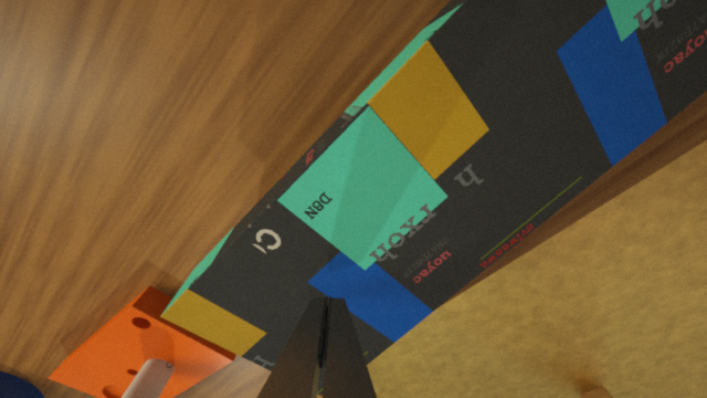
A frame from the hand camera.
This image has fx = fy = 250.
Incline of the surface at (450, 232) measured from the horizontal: 10°
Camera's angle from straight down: 28°
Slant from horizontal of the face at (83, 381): 0°
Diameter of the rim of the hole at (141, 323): 14 millimeters
